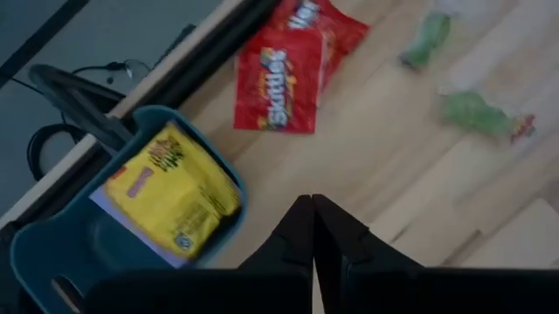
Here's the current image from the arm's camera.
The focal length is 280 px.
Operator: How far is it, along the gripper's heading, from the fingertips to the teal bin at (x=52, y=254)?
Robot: 7.4 centimetres.
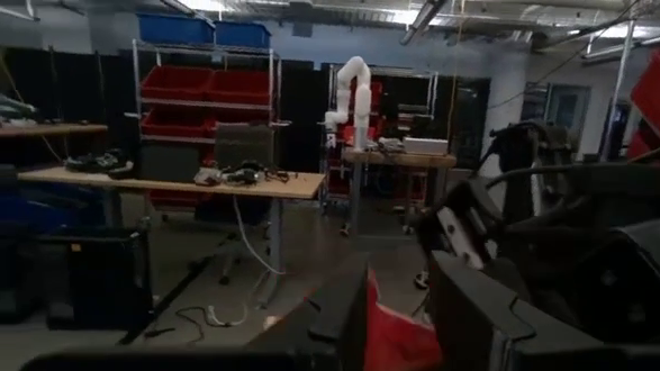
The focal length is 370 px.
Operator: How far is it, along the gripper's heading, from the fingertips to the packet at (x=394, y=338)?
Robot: 1.5 centimetres.
